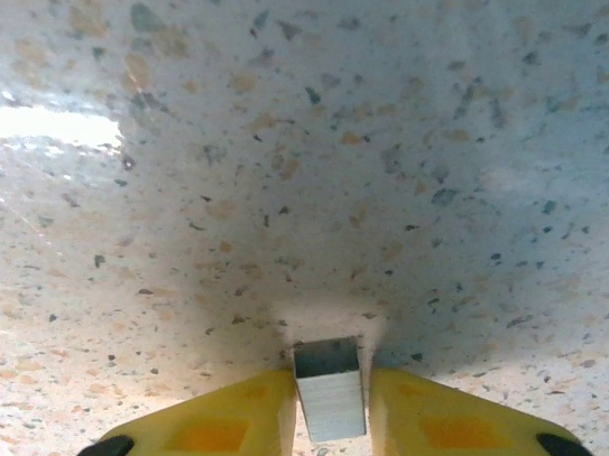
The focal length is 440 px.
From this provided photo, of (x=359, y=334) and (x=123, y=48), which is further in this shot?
(x=359, y=334)

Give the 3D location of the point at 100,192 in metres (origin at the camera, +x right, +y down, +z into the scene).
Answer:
(-0.028, -0.005, 0.061)

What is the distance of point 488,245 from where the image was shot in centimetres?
7.2

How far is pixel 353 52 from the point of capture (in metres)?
0.051

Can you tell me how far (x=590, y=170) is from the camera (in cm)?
6.3

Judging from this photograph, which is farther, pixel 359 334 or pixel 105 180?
pixel 359 334

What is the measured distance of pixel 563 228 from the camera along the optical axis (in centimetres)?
7.0

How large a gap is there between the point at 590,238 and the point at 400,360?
0.042 meters

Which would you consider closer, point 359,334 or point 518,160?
point 518,160

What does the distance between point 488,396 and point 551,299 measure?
3.3cm

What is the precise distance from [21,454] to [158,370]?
0.155 feet

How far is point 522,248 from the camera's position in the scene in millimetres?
72

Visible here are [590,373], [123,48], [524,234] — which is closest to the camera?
[123,48]

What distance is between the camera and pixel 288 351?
86 mm

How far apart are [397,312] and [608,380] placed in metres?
0.062

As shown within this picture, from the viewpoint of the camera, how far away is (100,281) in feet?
0.235

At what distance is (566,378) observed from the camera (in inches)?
3.87

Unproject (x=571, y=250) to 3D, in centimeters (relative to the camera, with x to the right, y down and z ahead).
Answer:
(4.6, 0.4, 7.3)

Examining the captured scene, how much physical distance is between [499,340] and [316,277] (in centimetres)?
4.3

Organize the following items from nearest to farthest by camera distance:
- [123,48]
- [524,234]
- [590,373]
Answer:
[123,48]
[524,234]
[590,373]

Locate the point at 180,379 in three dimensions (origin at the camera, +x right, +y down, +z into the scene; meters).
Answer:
(-0.025, 0.031, 0.089)

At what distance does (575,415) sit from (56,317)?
122 millimetres

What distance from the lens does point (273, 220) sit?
0.216ft
